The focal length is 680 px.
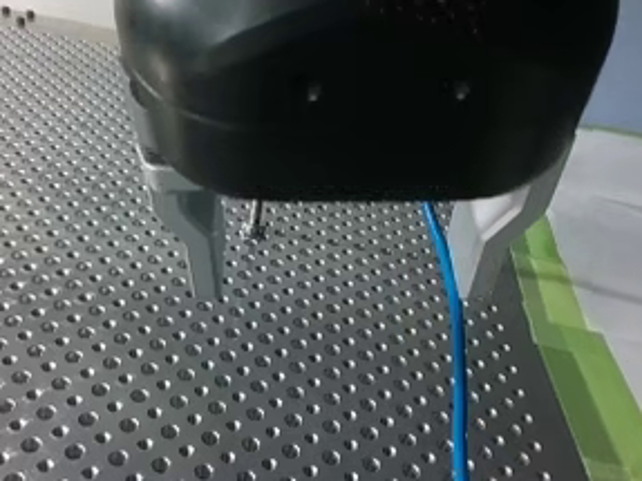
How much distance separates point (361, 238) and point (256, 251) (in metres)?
0.09

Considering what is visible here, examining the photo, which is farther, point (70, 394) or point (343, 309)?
point (343, 309)

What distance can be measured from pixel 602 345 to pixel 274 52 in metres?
0.43

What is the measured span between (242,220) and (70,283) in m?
0.14

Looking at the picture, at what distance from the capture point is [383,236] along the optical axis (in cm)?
52.3

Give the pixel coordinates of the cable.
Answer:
(457, 341)

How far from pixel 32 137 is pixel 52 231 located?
0.14 metres

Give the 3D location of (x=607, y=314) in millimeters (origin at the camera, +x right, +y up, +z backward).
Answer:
(202, -52, -492)

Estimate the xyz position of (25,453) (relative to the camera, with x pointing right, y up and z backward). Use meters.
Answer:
(-0.133, -0.096, -0.300)

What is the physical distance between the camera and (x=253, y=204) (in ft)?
1.59

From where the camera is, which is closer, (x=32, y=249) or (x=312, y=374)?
(x=312, y=374)

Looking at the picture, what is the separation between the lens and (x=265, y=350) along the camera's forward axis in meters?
0.39

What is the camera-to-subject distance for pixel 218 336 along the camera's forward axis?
1.278 ft

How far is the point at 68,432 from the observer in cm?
31.3

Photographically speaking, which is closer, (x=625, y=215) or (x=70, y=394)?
(x=70, y=394)

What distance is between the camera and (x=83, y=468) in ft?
0.98

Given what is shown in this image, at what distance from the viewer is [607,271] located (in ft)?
1.81

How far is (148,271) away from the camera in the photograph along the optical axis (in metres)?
0.43
